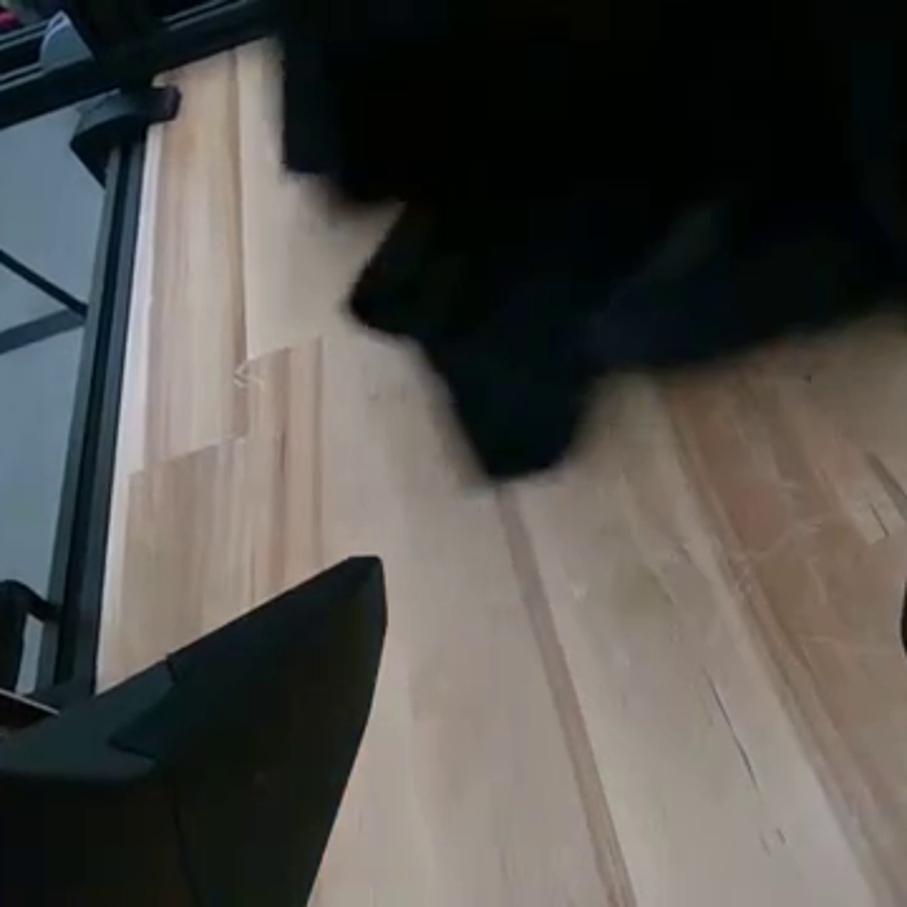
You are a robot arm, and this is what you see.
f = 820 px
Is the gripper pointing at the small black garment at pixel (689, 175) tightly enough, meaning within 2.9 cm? No.
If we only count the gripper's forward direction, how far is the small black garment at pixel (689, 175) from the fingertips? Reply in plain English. 23.1 cm.
